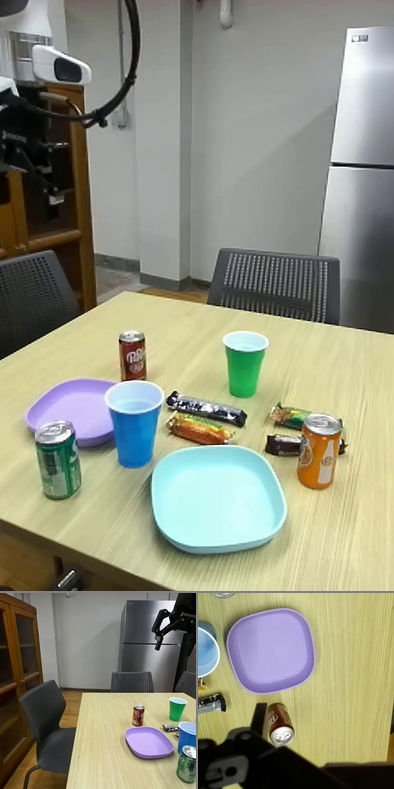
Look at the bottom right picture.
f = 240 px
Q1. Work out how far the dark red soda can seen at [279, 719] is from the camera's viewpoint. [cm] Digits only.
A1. 55.4

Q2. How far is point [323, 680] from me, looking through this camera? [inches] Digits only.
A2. 23.9

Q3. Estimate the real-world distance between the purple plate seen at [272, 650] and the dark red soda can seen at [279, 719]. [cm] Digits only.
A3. 16.0

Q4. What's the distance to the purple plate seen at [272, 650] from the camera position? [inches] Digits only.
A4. 21.4

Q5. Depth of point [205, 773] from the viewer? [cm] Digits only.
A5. 9.3

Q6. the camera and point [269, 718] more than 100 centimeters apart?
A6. no

